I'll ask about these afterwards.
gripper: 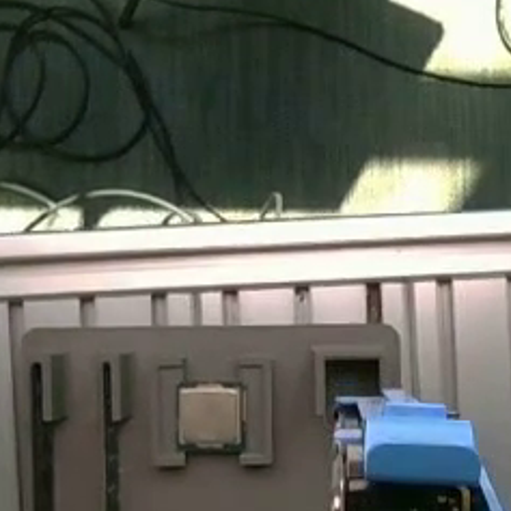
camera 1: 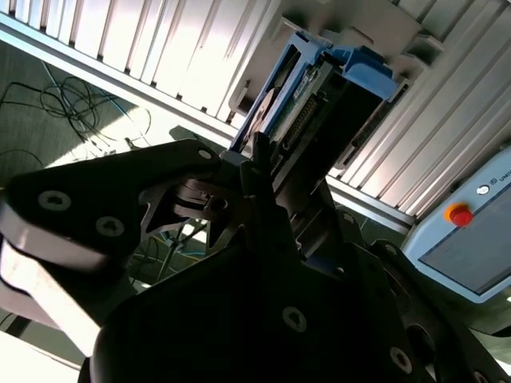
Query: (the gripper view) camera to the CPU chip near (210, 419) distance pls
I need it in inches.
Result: About 18.0 inches
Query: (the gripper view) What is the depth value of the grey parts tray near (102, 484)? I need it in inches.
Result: About 17.6 inches
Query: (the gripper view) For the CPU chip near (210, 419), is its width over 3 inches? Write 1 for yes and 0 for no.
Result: 0
